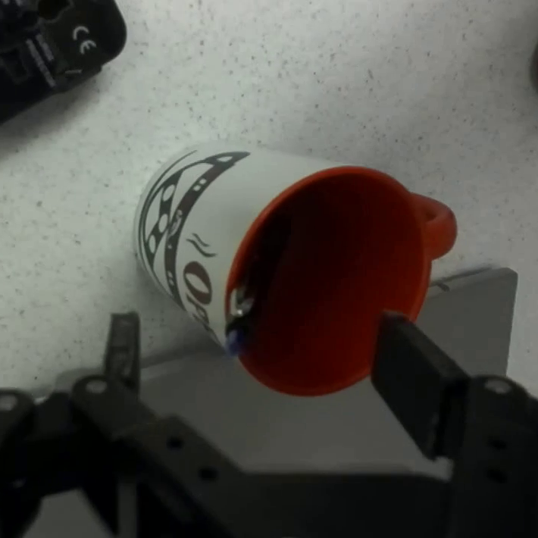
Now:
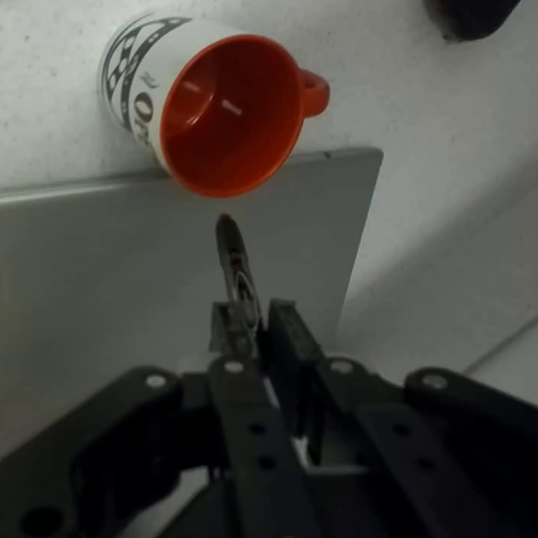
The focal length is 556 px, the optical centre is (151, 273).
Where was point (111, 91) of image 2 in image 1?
[151, 255]
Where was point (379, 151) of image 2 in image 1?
[509, 272]
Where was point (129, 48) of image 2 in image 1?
[169, 201]
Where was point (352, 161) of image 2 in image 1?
[477, 289]
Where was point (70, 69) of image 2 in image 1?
[97, 233]
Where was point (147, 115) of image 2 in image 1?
[204, 294]
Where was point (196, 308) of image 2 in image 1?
hidden
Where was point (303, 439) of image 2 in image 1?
on the gripper
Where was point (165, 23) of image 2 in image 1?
[213, 162]
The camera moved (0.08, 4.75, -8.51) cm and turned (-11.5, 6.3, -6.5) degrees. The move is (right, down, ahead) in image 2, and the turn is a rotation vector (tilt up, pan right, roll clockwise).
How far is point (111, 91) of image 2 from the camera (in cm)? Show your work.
Same point in image 1: (151, 255)
Lens distortion: small
With the camera's turn undone = (151, 255) rotated by (11.5, -6.3, 6.5) degrees = (97, 137)
Shift in y = 137 - 91 = 46 px
Pixels from centre = 137 - 273 = -136 px
Depth = (focal length · move down - pixels from centre · move ahead) / shift = (556 · 4.75 - (-136) · (-8.51)) / 46 = (2641 - 1157.36) / 46 = 1483.64 / 46 = 32.3 cm
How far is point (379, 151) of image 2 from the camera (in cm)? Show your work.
Same point in image 1: (509, 272)
Lens distortion: small
With the camera's turn undone = (509, 272) rotated by (11.5, -6.3, 6.5) degrees = (436, 198)
Shift in x = 436 - 379 = 57 px
Pixels from centre = 436 - 151 = 285 px
Depth = (focal length · move right - pixels from centre · move ahead) / shift = (556 · 0.08 - 285 · (-8.51)) / 57 = (44.48 - (-2425.35)) / 57 = 2469.83 / 57 = 43.3 cm
